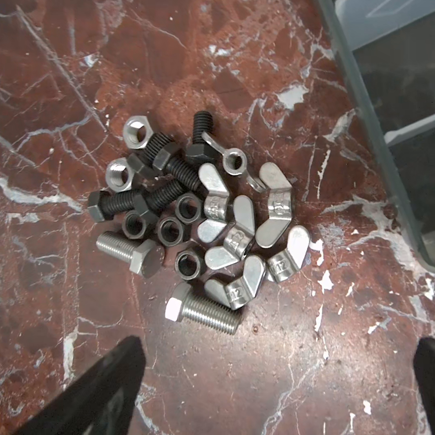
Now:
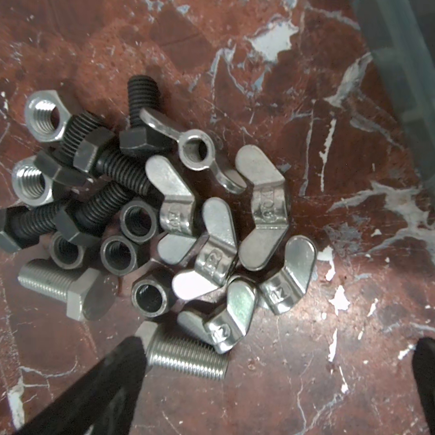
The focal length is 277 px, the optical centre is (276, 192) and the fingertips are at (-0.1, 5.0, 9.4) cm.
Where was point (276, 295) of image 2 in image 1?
[279, 267]
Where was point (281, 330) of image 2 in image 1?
[280, 302]
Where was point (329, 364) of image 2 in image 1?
[315, 333]
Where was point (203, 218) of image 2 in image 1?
[233, 209]
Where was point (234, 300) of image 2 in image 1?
[248, 270]
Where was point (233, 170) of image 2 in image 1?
[257, 178]
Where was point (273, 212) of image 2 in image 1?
[281, 208]
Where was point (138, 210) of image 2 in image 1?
[188, 200]
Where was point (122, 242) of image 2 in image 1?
[174, 221]
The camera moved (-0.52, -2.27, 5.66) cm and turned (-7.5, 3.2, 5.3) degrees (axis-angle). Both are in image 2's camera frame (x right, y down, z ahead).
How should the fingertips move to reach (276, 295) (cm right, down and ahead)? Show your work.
In image 1: (279, 267)
Lens distortion: small
Without the rotation = (279, 267) rotated by (7.5, -3.2, -5.3) degrees = (269, 229)
Disparity in y = 229 - 295 = -66 px
Pixels from centre = 229 - 192 = 37 px
Depth = (focal length · move down - pixels from centre · move ahead) / disparity = (277 · (-2.27) - 37 · 5.66) / (-66) = (-628.79 - 209.42) / (-66) = -838.21 / (-66) = 12.7 cm
Right of the camera ≈ 0.0 cm
Down from the camera ≈ 4.4 cm
From the fingertips = (right, down, depth) - fingertips = (0.0, 4.4, 12.7) - (-0.1, 5.0, 9.4) = (0.1, -0.6, 3.3) cm
Is that point where the fingertips would close? no
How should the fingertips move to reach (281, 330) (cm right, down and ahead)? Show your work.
In image 1: (280, 302)
Lens distortion: small
Without the rotation = (280, 302) rotated by (7.5, -3.2, -5.3) degrees = (273, 262)
Disparity in y = 262 - 330 = -68 px
Pixels from centre = 262 - 192 = 70 px
Depth = (focal length · move down - pixels from centre · move ahead) / disparity = (277 · (-2.27) - 70 · 5.66) / (-68) = (-628.79 - 396.2) / (-68) = -1024.99 / (-68) = 15.1 cm
Right of the camera ≈ 0.3 cm
Down from the camera ≈ 7.0 cm
From the fingertips = (right, down, depth) - fingertips = (0.3, 7.0, 15.1) - (-0.1, 5.0, 9.4) = (0.4, 2.0, 5.7) cm
Is that point where the fingertips would close? no
